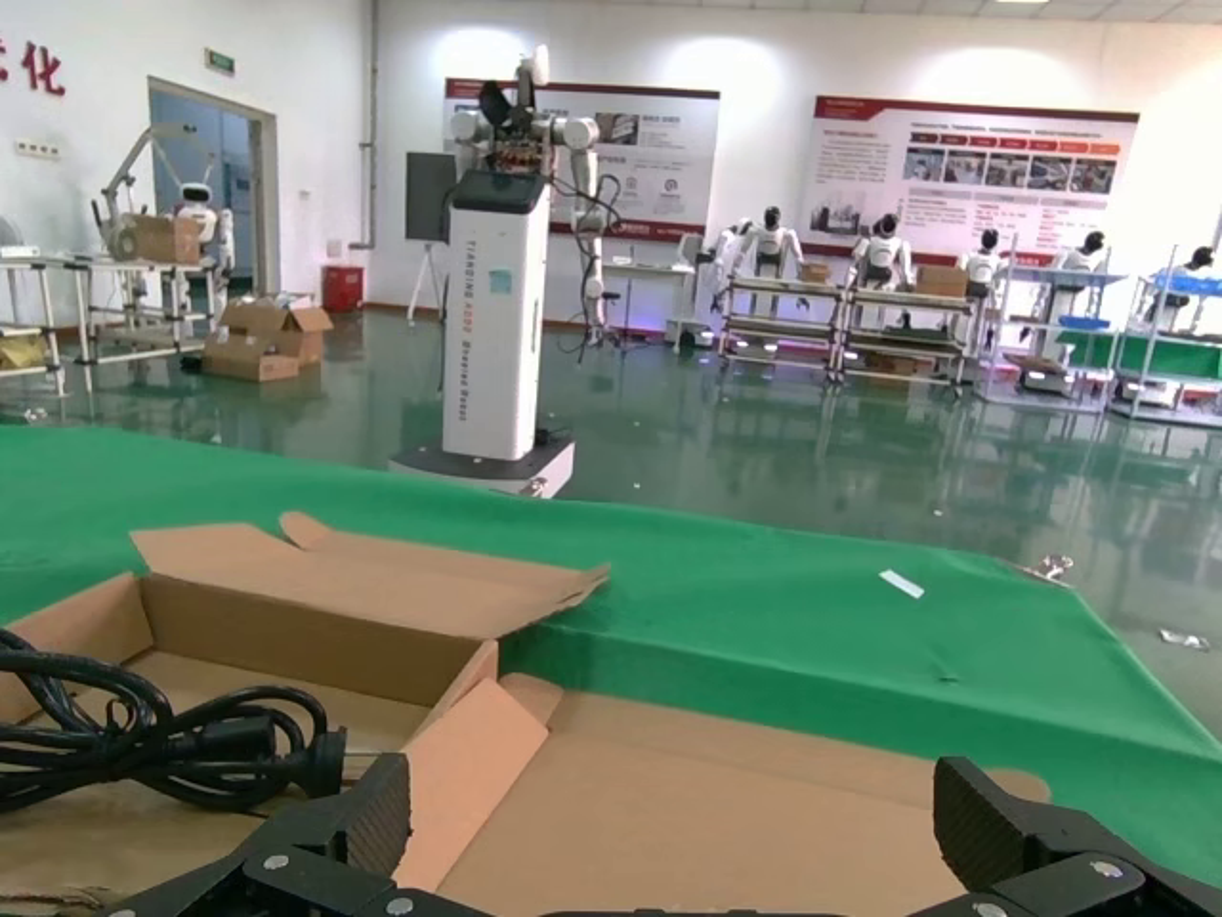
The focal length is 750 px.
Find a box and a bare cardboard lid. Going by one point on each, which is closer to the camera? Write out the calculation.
Box: at (936, 281), depth: about 579.7 cm
Bare cardboard lid: at (434, 600), depth: about 52.5 cm
Depths: 52.5 < 579.7
Answer: bare cardboard lid
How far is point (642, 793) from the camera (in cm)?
39.1
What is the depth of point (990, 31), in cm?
559.9
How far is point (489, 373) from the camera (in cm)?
259.6
